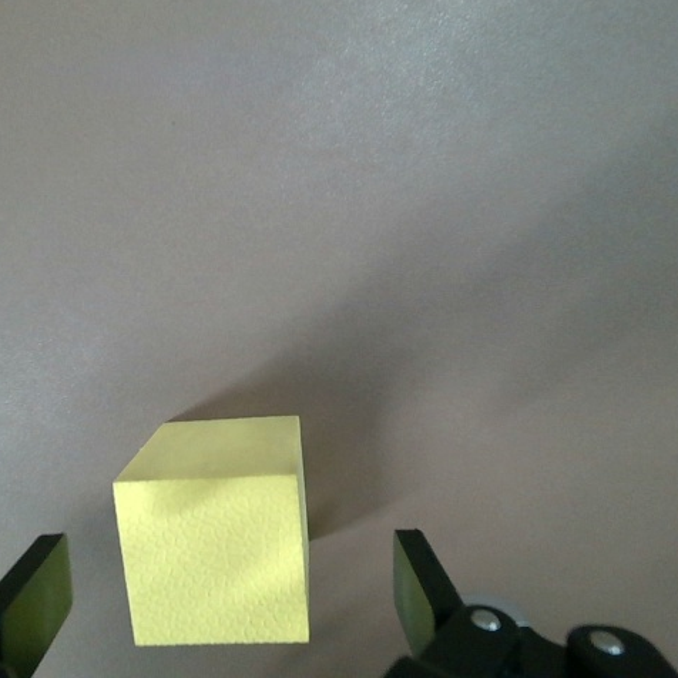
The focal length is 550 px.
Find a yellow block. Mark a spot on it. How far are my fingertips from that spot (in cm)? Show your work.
Where the fingertips would meet: pixel (233, 539), depth ~ 16.4 cm
Yellow block: pixel (211, 493), depth ~ 16.6 cm
Forward = object depth - fingertip depth = 16.6 - 16.4 = 0.2 cm
Right of the fingertips ~ -0.7 cm
Down from the fingertips ~ -1.3 cm
Straight-line distance = sqrt(forward**2 + right**2 + down**2) = sqrt(0.2**2 + (-0.7)**2 + (-1.3)**2) = 1.5 cm
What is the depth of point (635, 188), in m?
0.208
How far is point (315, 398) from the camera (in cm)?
23.0
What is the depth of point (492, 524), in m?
0.235
